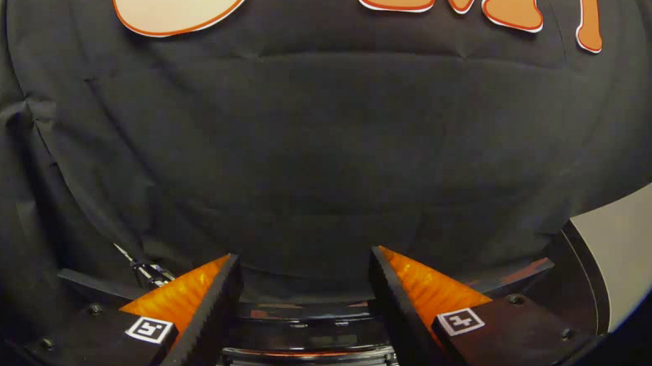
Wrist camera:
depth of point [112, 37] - 288 millimetres
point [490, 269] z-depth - 797 millimetres
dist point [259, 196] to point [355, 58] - 352 millimetres
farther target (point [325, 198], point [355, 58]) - Point [325, 198]
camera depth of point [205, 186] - 521 millimetres
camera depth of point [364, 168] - 488 millimetres
